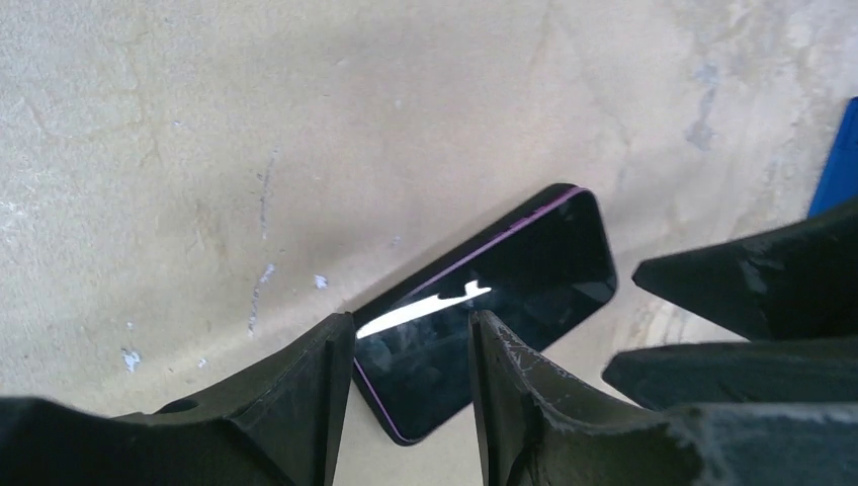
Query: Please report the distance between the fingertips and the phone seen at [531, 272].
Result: 9.1 cm.
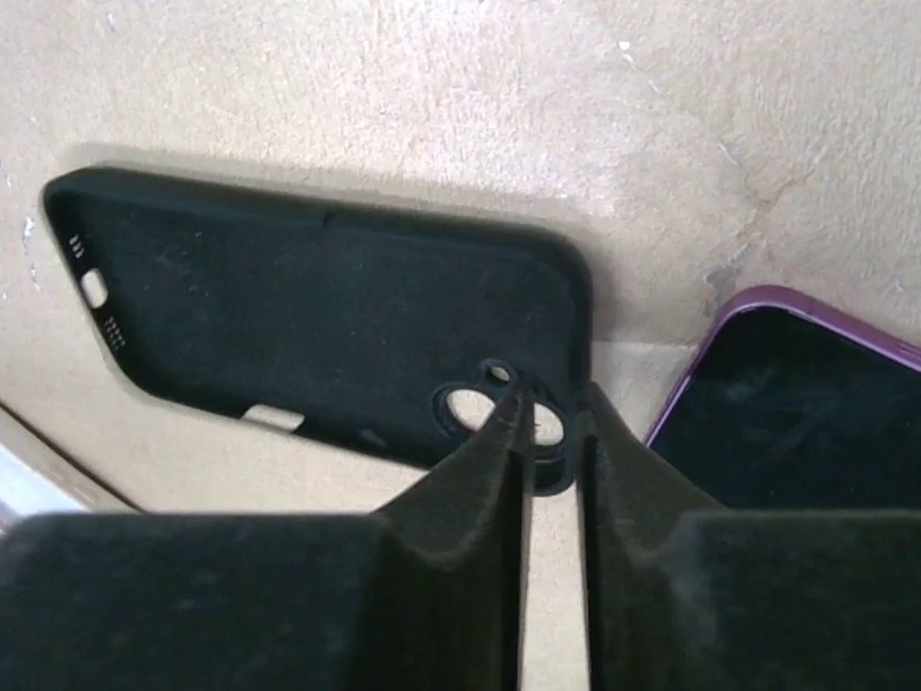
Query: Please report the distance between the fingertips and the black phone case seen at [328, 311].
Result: 6.8 cm.
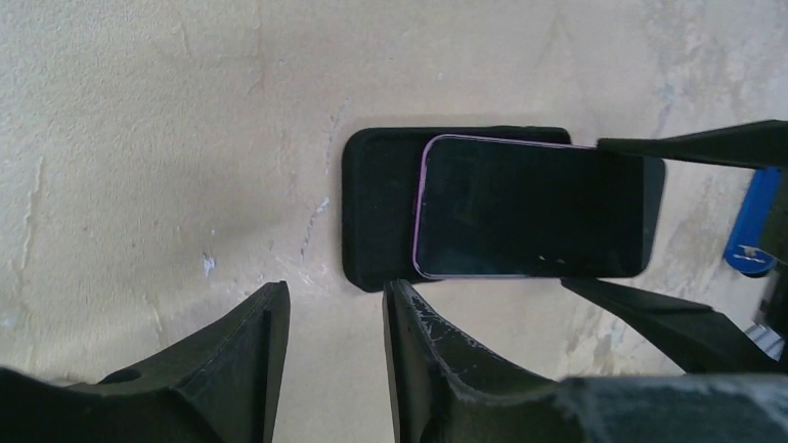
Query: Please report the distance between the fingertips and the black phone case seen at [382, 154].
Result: 7.3 cm.
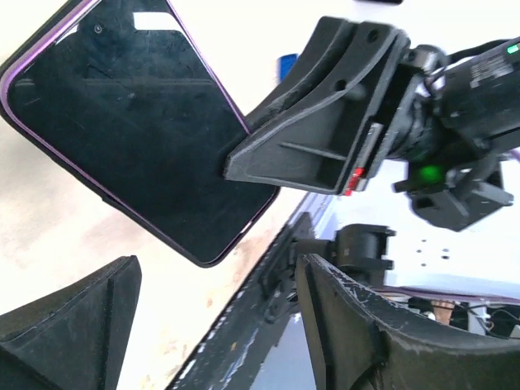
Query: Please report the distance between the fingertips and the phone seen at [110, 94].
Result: 8.0 cm.
